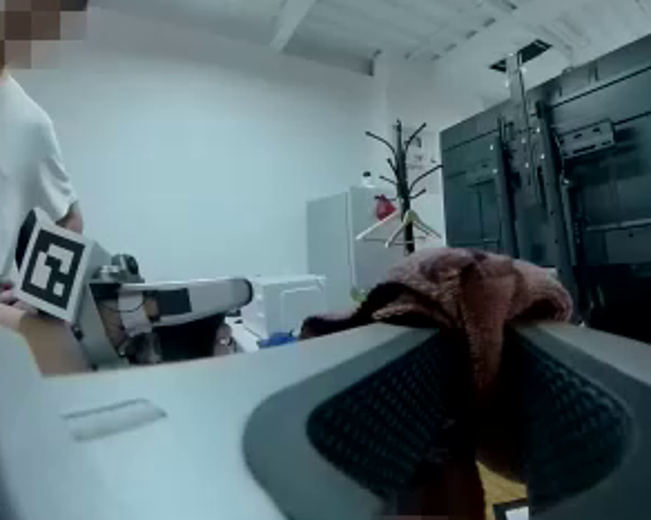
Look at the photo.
Please determine whether the spot at [574, 369] is closer to the camera than the spot at [206, 135]. Return a boolean.
true

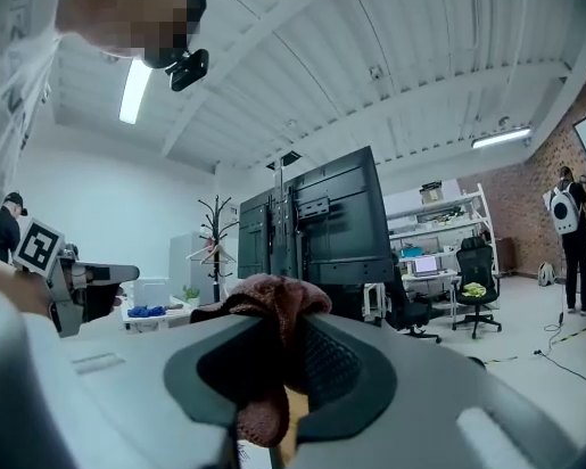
Please determine whether the spot at [384, 130] is closer to the camera than the spot at [406, 313]. Return a boolean.
false

